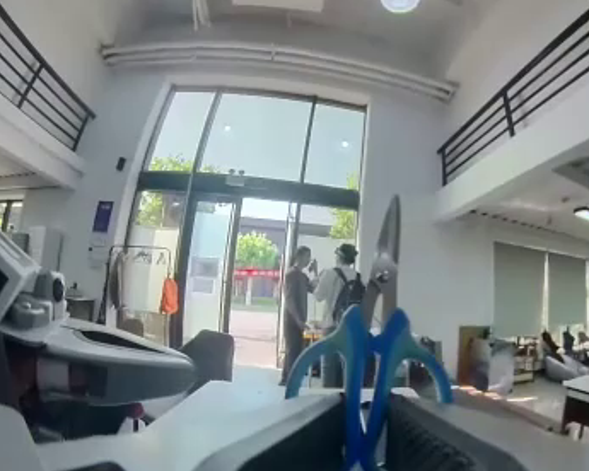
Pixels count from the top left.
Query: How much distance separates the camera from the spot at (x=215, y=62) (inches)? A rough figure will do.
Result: 158 in.
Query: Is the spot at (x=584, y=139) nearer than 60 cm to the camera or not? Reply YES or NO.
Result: NO.
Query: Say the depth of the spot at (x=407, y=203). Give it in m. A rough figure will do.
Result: 3.57 m.
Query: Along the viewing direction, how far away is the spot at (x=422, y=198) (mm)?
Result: 3576 mm.
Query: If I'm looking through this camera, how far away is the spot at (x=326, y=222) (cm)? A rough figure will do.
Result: 383 cm.
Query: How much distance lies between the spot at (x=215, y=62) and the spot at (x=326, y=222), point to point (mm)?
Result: 3218 mm.
